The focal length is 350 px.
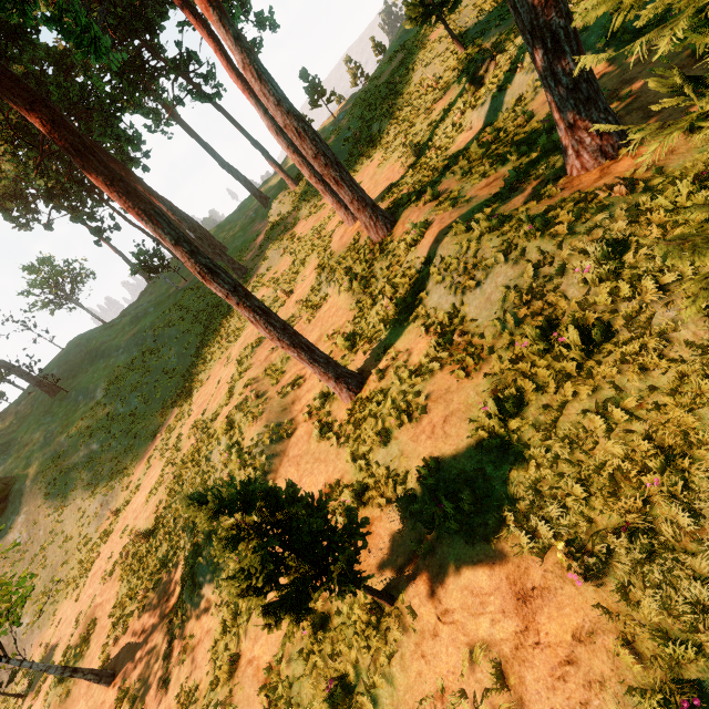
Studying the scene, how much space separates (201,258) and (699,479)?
864cm

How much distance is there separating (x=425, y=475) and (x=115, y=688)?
13.9m

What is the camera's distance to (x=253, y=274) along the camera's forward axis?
2661 centimetres

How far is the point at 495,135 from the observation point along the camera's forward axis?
11625 mm

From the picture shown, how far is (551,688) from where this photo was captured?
12.2 ft

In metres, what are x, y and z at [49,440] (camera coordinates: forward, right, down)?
(31.55, -27.16, 7.64)

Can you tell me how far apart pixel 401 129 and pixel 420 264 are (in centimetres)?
1430

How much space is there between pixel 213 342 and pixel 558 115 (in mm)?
23260

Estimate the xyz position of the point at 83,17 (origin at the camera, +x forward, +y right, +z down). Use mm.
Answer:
(5723, -4372, -5445)

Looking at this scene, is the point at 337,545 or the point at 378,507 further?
the point at 378,507

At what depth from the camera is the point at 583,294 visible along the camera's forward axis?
555 centimetres

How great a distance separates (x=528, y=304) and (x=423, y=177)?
33.6 ft

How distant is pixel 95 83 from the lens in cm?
2111

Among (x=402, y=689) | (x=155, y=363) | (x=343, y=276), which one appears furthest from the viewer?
(x=155, y=363)

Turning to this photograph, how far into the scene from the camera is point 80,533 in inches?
957

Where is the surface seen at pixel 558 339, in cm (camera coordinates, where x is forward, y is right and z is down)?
(544, 314, -23)

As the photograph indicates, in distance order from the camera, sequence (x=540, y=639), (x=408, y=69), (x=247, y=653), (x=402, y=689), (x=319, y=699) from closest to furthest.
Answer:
(x=540, y=639), (x=402, y=689), (x=319, y=699), (x=247, y=653), (x=408, y=69)

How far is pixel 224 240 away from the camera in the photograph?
45.7 meters

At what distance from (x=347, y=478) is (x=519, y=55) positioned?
50.5 feet

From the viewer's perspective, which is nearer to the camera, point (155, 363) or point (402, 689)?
point (402, 689)

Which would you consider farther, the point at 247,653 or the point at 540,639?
the point at 247,653

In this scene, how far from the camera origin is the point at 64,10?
6.00 metres

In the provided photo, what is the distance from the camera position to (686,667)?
332 centimetres
